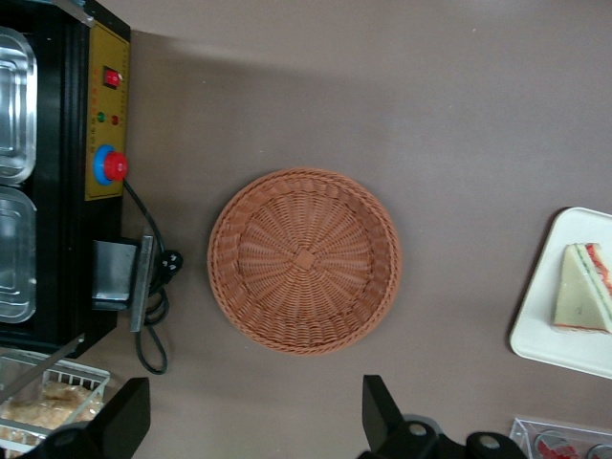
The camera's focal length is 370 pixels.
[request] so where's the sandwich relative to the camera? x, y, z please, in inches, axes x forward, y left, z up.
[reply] (22.7, -17.0, -4.6)
